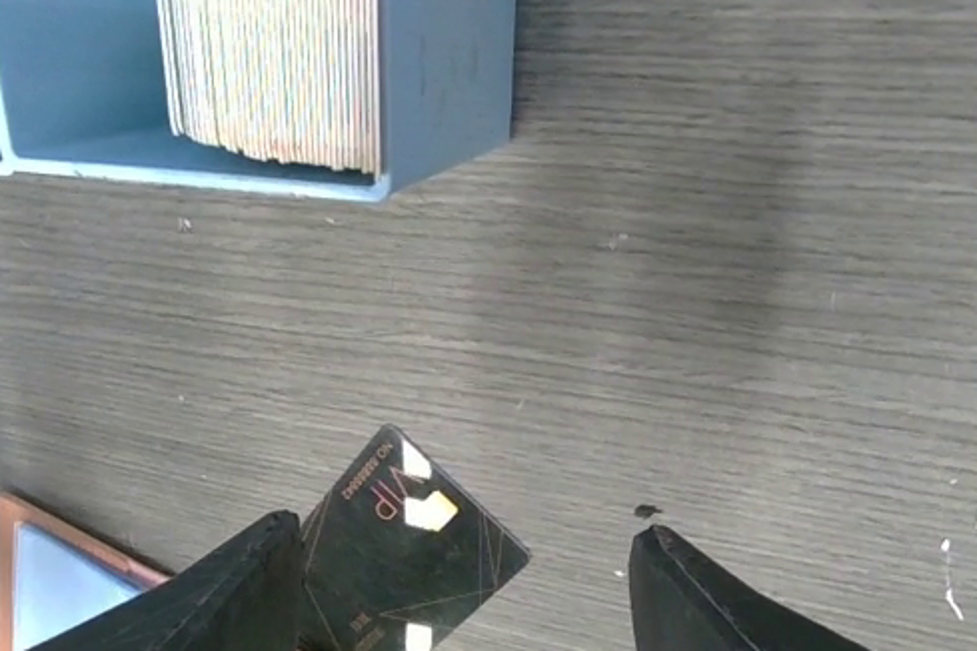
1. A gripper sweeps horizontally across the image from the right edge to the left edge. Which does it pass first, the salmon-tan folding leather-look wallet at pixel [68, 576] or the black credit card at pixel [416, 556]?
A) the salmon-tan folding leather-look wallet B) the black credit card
B) the black credit card
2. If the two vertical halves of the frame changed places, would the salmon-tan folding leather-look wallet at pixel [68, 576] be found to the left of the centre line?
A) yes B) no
B) no
